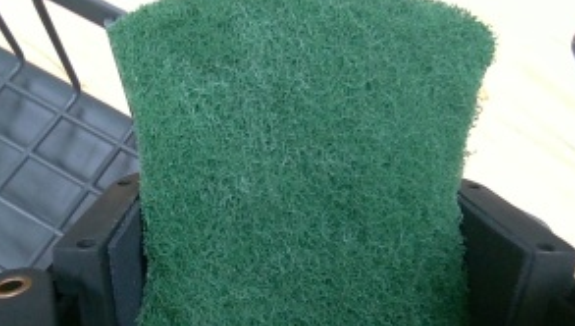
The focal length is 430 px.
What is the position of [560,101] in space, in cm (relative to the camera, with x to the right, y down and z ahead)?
(16.5, -3.7, 27.3)

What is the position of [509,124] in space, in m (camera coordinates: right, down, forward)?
(0.128, -0.022, 0.257)

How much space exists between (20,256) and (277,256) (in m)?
0.154

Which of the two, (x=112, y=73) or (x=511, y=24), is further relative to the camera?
(x=511, y=24)

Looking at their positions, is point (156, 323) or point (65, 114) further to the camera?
point (65, 114)

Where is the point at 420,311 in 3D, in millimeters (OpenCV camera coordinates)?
(23, 25, 73)

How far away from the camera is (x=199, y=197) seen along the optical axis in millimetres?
71

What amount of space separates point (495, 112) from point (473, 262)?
207mm

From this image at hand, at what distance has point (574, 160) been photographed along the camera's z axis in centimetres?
25.5

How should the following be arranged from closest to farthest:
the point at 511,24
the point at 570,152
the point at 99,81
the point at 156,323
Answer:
the point at 156,323 < the point at 99,81 < the point at 570,152 < the point at 511,24

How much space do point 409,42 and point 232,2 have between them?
31 mm

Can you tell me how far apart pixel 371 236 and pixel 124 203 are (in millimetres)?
45

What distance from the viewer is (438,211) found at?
0.250 ft

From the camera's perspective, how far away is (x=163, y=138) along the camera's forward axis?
7.2 cm

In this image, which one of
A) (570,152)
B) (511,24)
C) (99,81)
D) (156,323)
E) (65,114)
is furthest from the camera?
(511,24)

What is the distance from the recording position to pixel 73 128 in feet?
0.640

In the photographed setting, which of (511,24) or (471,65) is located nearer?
(471,65)

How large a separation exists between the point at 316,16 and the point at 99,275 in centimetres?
5.5

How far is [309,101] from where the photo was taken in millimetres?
72

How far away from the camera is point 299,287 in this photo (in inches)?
2.75

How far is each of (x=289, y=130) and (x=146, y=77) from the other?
27mm

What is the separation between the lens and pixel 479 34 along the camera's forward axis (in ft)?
0.261

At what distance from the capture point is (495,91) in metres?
0.266
